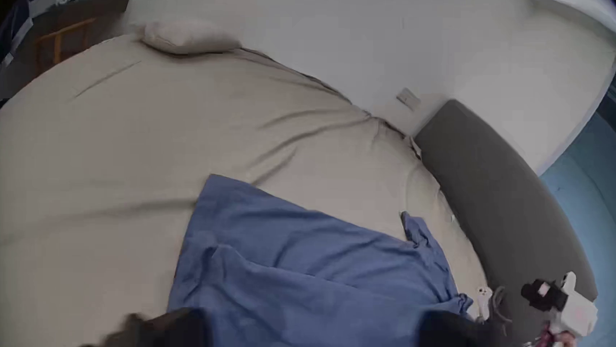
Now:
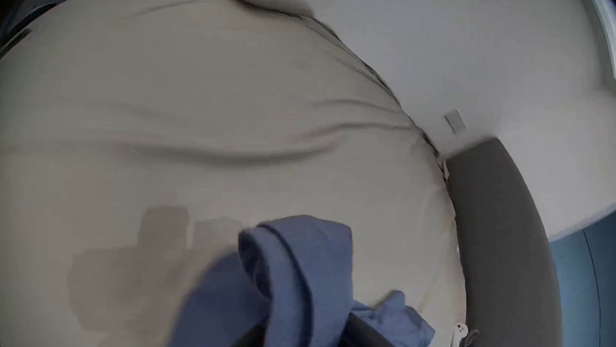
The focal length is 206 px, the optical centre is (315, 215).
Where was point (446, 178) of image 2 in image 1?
[419, 155]
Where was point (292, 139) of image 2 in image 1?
[248, 165]
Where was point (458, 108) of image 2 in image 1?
[406, 86]
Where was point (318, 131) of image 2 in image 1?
[272, 150]
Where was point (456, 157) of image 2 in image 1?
[421, 132]
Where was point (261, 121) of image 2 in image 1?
[214, 158]
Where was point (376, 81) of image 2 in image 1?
[321, 87]
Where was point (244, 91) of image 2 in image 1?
[192, 136]
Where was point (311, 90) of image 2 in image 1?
[256, 115]
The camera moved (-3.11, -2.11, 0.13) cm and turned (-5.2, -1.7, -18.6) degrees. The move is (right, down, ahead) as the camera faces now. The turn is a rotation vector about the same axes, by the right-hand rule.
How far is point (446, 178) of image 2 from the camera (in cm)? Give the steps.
Match in image 1: (419, 155)
Lens distortion: too large to triangulate
Estimated depth: about 120.6 cm
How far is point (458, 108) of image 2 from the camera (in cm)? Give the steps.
Match in image 1: (406, 86)
Lens distortion: too large to triangulate
Estimated depth: about 100.2 cm
